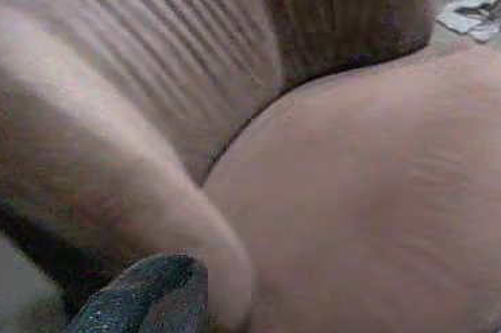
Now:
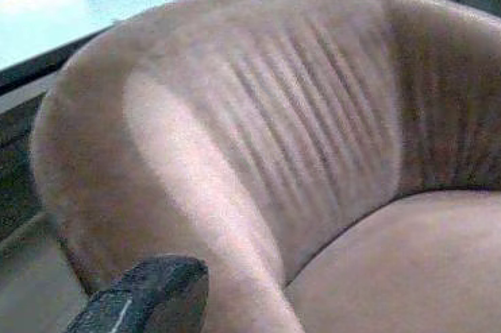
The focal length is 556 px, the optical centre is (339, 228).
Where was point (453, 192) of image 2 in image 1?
[336, 73]
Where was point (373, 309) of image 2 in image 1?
[281, 186]
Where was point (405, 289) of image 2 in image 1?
[307, 162]
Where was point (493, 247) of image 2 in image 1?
[380, 107]
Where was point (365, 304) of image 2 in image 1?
[273, 184]
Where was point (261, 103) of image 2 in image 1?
[119, 13]
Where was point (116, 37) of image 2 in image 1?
out of view
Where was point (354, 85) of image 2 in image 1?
out of view
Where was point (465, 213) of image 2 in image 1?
[350, 87]
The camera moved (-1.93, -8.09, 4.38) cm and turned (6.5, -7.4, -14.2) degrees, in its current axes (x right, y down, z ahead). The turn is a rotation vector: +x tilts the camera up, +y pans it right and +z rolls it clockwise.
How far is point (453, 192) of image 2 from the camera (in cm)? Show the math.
In image 1: (336, 73)
Lens distortion: small
With the camera's turn undone = (336, 73) rotated by (-6.5, 7.4, 14.2) degrees = (437, 150)
Shift in y = 150 - 192 = -42 px
Pixels from centre = 150 - 228 = -78 px
Depth = (focal length * move down - pixels from centre * move ahead) / shift = (556 * (-8.09) - (-78) * 4.38) / (-42) = (-4498.04 - (-341.64)) / (-42) = -4156.4 / (-42) = 99.0 cm
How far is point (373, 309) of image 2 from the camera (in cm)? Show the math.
In image 1: (281, 186)
Lens distortion: small
With the camera's turn undone = (281, 186) rotated by (-6.5, 7.4, 14.2) degrees = (357, 245)
Shift in y = 245 - 309 = -64 px
Pixels from centre = 245 - 228 = 17 px
Depth = (focal length * move down - pixels from centre * move ahead) / shift = (556 * (-8.09) - 17 * 4.38) / (-64) = (-4498.04 - 74.46) / (-64) = -4572.5 / (-64) = 71.4 cm
